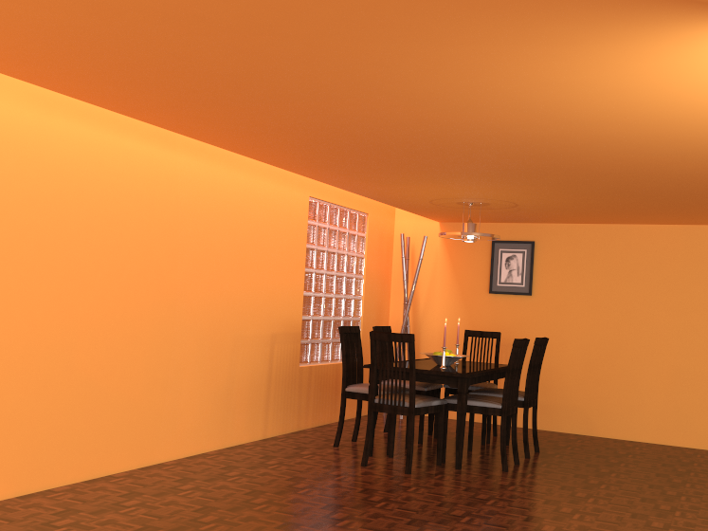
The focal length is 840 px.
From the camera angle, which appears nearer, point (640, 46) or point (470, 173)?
point (640, 46)

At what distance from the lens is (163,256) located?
4596 mm

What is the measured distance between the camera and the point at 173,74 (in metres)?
2.93

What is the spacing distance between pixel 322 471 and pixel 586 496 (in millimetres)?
1429

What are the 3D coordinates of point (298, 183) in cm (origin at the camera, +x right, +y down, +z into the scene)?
(-40, -58, 597)

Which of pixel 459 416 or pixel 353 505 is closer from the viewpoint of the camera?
pixel 353 505

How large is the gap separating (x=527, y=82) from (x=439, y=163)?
1.66 m

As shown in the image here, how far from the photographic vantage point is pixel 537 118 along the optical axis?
3309 millimetres

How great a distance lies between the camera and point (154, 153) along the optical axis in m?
4.51

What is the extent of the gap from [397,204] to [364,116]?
2918 millimetres

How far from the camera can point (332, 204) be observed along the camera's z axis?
6532mm

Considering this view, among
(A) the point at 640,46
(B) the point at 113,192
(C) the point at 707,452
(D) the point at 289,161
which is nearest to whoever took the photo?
(A) the point at 640,46

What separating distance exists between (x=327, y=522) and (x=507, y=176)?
221 cm

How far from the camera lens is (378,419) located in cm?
698

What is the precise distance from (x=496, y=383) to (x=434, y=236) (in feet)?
5.24

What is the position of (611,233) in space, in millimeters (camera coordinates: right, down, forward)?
(2071, -253, 6866)

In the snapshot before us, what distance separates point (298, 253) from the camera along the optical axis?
601 cm

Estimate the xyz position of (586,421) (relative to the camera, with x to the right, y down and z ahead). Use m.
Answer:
(1.88, 1.26, 6.84)

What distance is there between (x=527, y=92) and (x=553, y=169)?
5.17ft

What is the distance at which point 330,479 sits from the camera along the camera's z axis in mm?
4501

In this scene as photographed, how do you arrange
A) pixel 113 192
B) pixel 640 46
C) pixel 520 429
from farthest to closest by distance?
pixel 520 429 > pixel 113 192 > pixel 640 46

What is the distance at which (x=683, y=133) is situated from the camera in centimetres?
344

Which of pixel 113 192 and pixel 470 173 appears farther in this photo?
pixel 470 173
